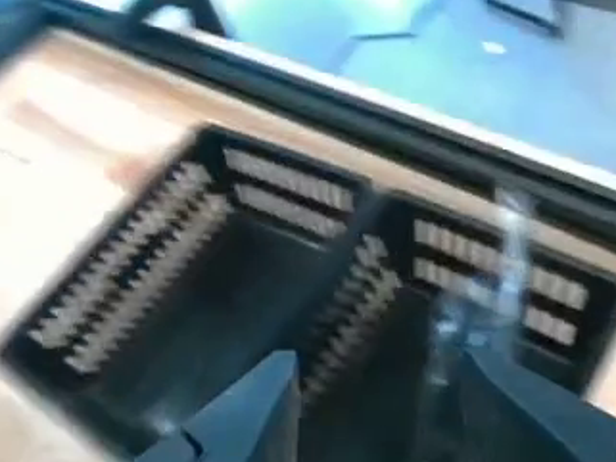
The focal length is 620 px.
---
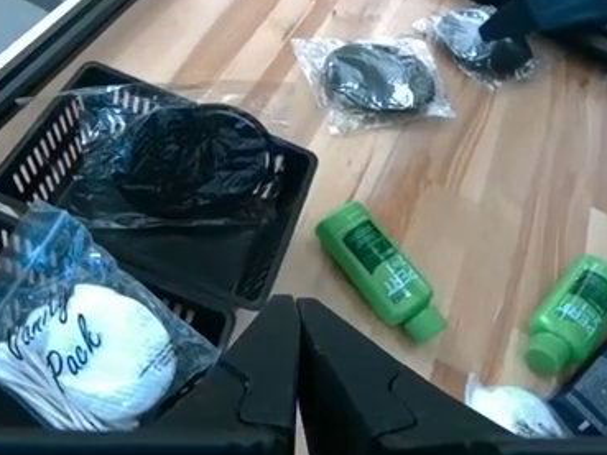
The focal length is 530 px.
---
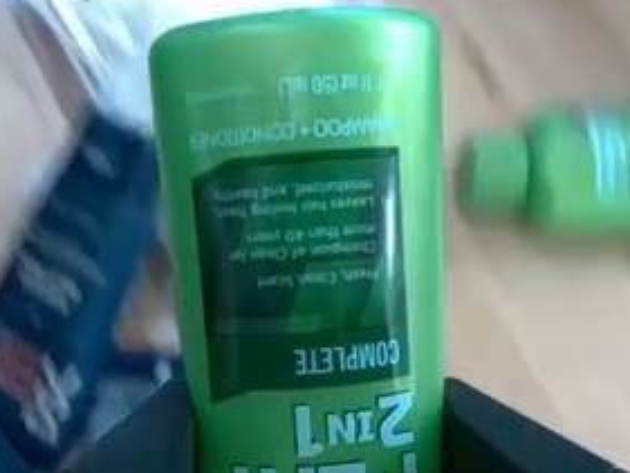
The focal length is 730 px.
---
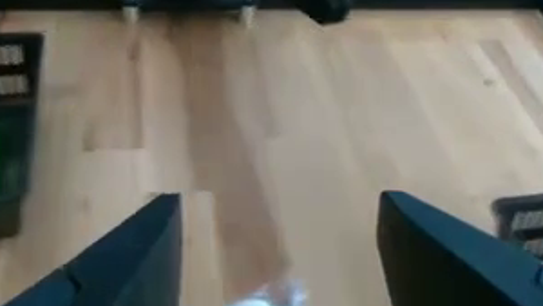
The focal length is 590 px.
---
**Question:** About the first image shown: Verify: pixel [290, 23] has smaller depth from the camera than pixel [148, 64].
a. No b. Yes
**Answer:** a. No

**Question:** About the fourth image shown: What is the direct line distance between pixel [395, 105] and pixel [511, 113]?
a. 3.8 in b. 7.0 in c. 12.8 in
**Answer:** a. 3.8 in

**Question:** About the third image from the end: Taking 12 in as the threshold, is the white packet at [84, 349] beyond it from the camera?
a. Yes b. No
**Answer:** b. No

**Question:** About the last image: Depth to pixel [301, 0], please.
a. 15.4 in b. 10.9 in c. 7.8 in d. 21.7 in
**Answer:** c. 7.8 in

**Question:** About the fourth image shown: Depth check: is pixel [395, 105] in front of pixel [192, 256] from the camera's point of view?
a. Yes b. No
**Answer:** b. No

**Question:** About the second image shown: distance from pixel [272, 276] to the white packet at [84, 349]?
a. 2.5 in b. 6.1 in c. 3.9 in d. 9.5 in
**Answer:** c. 3.9 in

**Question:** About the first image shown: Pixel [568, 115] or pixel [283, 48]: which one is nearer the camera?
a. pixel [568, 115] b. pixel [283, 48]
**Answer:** a. pixel [568, 115]

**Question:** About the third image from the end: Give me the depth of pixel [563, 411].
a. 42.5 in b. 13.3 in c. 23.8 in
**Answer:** b. 13.3 in

